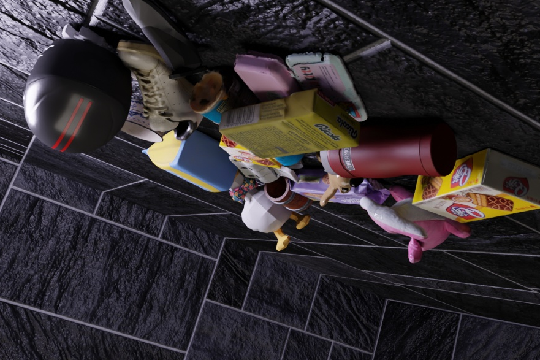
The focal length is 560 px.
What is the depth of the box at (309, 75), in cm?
81.0
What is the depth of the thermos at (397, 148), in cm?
87.6
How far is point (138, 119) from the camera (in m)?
1.150
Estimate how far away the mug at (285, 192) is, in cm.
131.8
